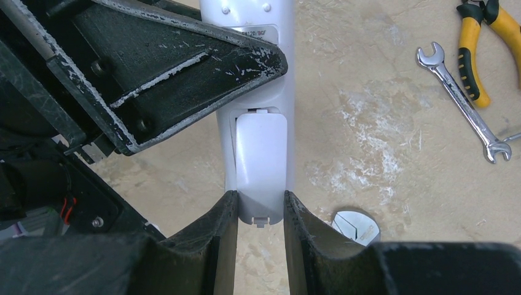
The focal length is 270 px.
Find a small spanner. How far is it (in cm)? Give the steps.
Location: (433, 62)
Opposite edges: (430, 56), (497, 153)
Size in pixels = √((497 - 430)² + (153 - 56)²) = 118 px
Physical size ≈ 11.3 cm
Distance = focal length · physical size / size in pixels = 270 · 11.3 / 118 = 25.9 cm
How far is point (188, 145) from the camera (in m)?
0.32
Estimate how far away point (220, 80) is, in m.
0.12
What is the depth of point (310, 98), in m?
0.29
